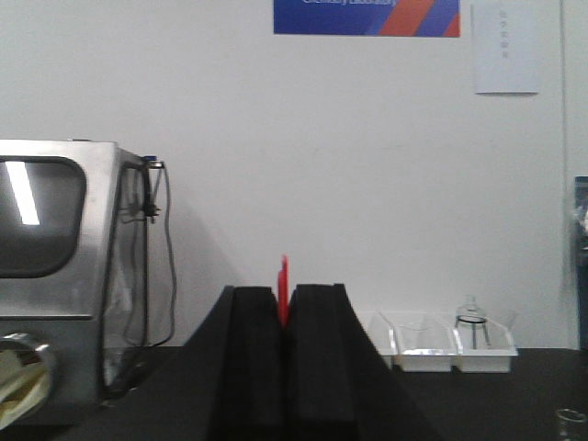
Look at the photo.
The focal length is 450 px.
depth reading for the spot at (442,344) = 124cm
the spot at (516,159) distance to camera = 143cm
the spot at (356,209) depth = 141cm
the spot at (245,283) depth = 140cm
